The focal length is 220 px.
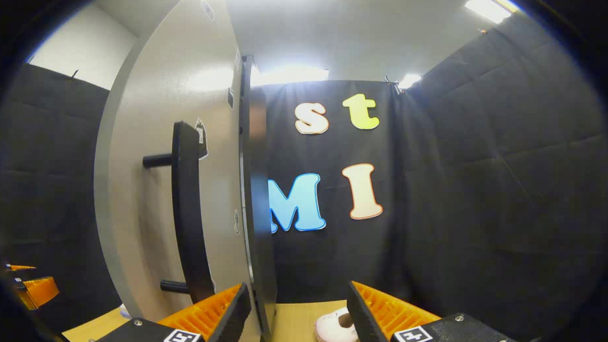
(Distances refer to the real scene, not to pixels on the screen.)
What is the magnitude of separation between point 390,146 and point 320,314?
3.111 ft

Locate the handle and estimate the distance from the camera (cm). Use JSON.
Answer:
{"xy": [188, 213], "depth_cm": 11.5}

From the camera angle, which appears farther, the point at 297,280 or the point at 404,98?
the point at 404,98

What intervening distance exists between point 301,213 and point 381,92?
3.131 feet

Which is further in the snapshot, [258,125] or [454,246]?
[454,246]

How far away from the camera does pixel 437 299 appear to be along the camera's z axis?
627 millimetres

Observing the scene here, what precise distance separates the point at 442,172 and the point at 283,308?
3.030 ft

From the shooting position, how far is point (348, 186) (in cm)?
96.8

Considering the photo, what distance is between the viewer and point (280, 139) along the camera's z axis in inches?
40.64

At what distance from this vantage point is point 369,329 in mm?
76

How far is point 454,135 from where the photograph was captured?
0.739m

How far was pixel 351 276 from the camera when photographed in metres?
0.835

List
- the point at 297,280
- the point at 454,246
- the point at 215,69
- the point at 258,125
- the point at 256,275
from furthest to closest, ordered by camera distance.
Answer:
the point at 297,280
the point at 454,246
the point at 258,125
the point at 256,275
the point at 215,69

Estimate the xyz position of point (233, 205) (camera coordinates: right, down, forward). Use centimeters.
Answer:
(-12.3, 6.7, 34.6)

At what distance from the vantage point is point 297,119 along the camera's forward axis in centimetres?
108.6

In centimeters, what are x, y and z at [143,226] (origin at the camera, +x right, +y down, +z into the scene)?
(-10.5, 3.8, 10.3)

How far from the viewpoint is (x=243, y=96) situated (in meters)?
0.435

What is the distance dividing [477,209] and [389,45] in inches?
85.20
